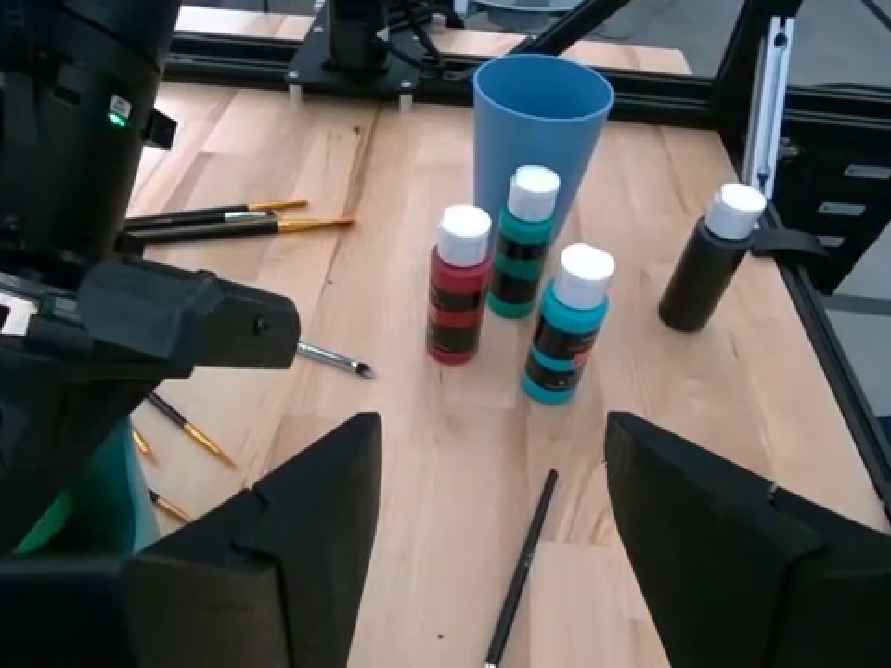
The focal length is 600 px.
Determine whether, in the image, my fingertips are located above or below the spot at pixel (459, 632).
Above.
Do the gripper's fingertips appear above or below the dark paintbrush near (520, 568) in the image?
Above.
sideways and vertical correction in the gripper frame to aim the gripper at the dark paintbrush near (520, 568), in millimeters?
Right: 28 mm, down: 148 mm.
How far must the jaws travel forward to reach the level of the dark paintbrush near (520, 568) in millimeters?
Roughly 138 mm.
